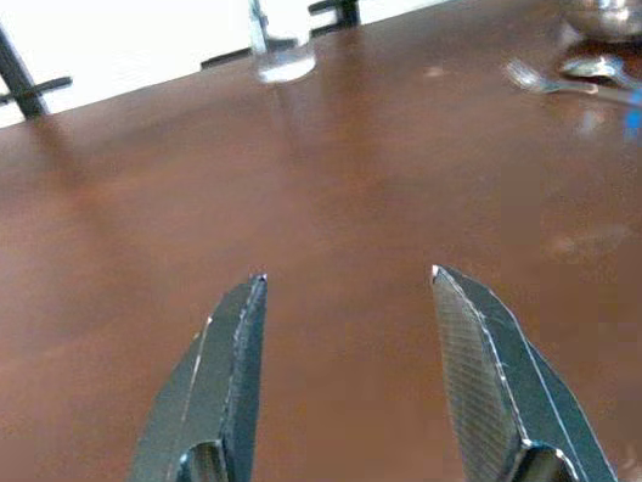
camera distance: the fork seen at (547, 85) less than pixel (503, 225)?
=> nope
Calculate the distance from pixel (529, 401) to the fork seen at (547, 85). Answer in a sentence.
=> Between pixel (529, 401) and the fork seen at (547, 85), the distance is 419 millimeters.
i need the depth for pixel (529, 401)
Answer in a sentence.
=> In camera coordinates, pixel (529, 401) has a depth of 72 millimeters.
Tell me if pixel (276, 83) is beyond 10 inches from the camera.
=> yep
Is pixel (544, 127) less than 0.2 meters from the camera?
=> nope
